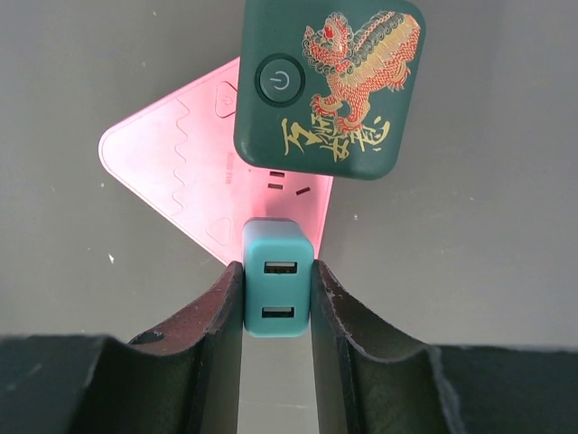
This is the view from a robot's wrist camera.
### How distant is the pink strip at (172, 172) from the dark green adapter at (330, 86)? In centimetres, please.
Approx. 9.9 centimeters.

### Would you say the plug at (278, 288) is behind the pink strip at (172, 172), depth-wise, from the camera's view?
No.

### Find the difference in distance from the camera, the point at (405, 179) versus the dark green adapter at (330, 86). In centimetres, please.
Approx. 8.3 centimeters.

